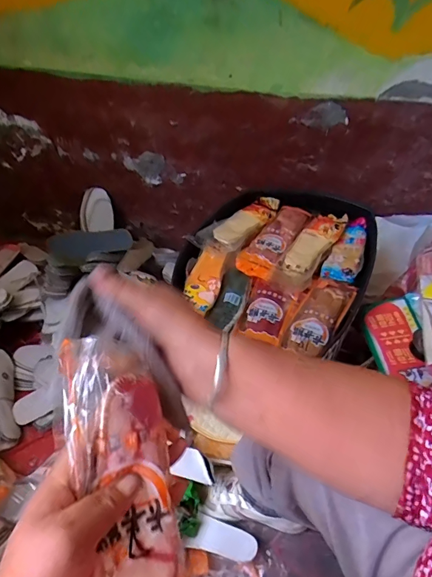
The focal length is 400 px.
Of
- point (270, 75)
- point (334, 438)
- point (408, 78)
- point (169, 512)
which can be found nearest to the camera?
point (169, 512)

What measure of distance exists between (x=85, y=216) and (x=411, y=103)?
905mm

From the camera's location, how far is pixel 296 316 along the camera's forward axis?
2.421 feet

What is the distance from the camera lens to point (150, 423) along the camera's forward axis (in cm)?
28.5

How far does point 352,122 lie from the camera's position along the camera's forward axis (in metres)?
1.024

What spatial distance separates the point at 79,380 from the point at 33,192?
1126mm

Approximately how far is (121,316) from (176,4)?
0.876 m

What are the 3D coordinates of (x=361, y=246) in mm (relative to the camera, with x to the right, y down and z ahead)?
(312, -90, 848)

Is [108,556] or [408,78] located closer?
[108,556]

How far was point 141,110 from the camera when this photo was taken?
1030mm

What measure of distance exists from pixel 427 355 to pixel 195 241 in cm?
47.9

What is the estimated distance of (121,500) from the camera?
0.249 m

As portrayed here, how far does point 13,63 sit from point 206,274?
0.734 metres

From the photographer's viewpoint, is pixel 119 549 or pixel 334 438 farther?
pixel 334 438

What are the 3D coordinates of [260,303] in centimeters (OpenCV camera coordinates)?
(8.4, 2.8, 74.5)

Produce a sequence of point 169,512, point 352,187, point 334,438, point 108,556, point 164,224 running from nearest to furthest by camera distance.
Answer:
point 108,556
point 169,512
point 334,438
point 352,187
point 164,224

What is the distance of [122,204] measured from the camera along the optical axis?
1226 mm

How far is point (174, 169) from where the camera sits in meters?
1.131

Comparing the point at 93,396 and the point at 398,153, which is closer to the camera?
the point at 93,396

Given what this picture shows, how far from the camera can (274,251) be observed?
0.835 meters

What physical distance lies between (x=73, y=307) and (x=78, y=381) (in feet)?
0.226

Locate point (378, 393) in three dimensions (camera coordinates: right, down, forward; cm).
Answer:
(12.9, 8.4, 31.5)

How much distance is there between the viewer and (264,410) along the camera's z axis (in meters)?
0.311
